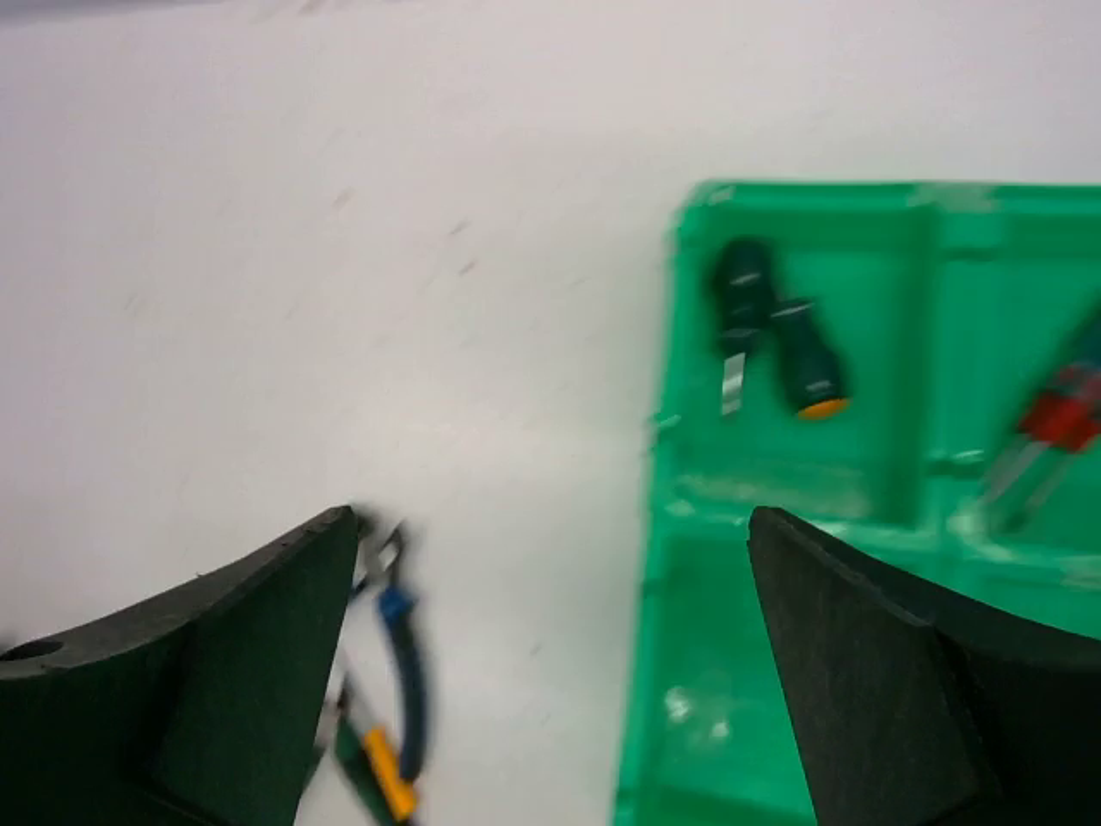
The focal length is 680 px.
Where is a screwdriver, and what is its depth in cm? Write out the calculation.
Position in the image: (744, 288)
Edge pixels: (719, 327), (767, 324)
Span in the image = √((767 − 719)² + (327 − 324)²) = 48 px
Actual span ≈ 2.4 cm
Distance = focal length × actual span ÷ span in the image = 680 × 2.4 ÷ 48 = 34.0 cm
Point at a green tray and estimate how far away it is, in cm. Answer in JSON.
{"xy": [950, 288], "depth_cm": 30.8}
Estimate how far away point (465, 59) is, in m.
0.436
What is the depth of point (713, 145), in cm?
38.6
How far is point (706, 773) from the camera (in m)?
0.347
